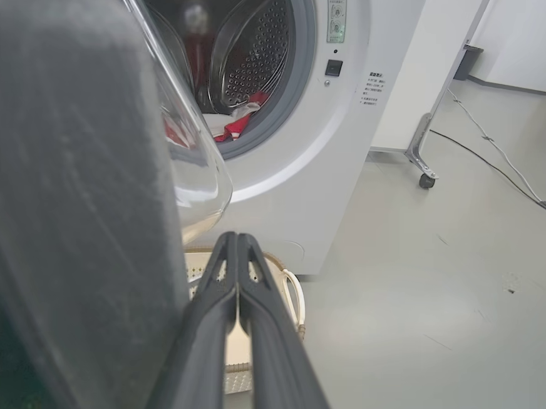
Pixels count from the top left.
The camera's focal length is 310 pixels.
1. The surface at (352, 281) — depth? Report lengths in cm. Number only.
78.0
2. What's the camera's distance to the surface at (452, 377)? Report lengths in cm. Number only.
61.8
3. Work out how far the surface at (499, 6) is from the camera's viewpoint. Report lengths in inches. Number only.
112.1
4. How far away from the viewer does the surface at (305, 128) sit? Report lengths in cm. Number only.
50.2
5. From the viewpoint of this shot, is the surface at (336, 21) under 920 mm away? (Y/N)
Y
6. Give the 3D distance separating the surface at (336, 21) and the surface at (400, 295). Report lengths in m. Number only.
0.630
